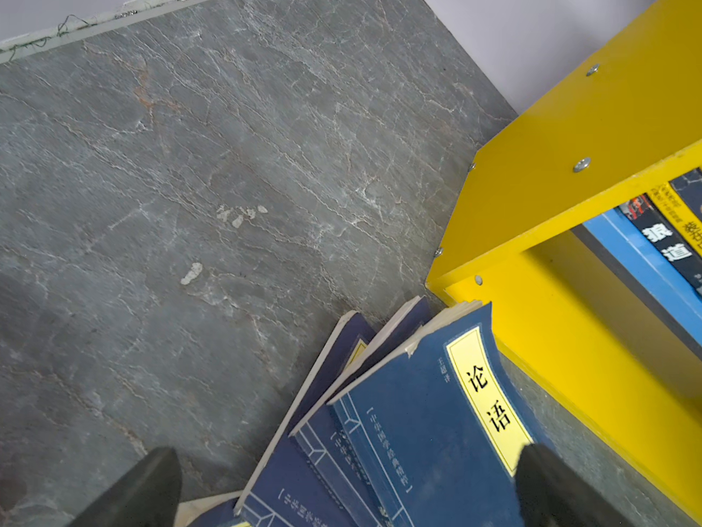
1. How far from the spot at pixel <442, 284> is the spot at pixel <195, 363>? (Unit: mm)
200 millimetres
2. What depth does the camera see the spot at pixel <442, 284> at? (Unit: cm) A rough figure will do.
31 centimetres
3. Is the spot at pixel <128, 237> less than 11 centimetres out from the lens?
no
